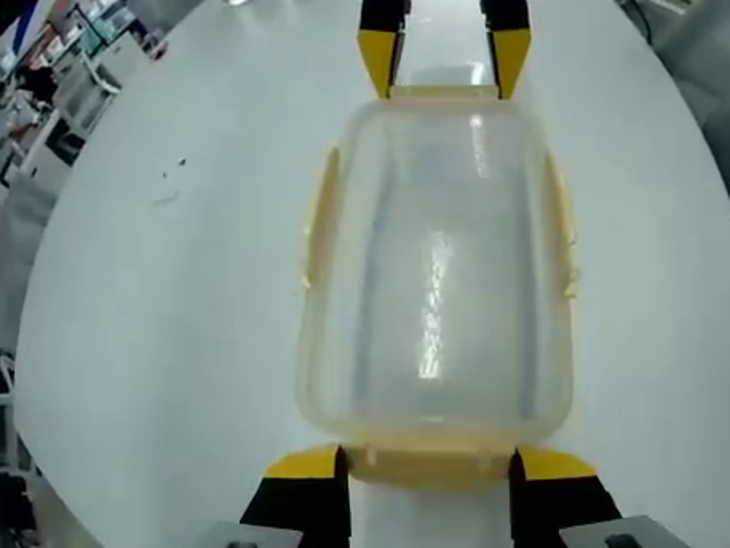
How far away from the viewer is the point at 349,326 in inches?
7.33

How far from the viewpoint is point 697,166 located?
18.7cm

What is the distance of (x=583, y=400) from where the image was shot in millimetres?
167

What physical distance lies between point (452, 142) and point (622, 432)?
218 mm

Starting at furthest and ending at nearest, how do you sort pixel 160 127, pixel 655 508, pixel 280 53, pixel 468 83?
pixel 160 127, pixel 280 53, pixel 468 83, pixel 655 508

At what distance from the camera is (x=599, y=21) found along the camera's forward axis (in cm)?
28.9

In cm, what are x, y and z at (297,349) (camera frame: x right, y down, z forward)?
(-4.8, 5.1, 23.0)

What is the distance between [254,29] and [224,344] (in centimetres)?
57.9

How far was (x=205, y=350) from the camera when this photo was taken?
26.2 cm

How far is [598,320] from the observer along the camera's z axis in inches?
7.11

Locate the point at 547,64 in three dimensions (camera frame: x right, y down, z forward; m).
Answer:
(0.181, -0.229, 0.273)

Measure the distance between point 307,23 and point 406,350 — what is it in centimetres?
53.9

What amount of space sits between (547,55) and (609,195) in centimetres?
20.0

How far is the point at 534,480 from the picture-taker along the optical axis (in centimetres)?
7.1

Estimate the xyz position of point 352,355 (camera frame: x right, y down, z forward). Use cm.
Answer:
(-0.8, 4.3, 17.9)

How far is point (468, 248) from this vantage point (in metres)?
0.18

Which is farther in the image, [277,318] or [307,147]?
[307,147]

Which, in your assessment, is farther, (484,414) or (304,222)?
(304,222)

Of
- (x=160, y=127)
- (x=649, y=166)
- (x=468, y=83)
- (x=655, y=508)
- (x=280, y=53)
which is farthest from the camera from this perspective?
(x=160, y=127)

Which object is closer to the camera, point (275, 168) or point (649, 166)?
point (649, 166)

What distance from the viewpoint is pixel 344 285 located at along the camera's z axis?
196 millimetres

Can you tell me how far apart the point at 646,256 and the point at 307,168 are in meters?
0.29

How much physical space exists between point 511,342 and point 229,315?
0.22 m
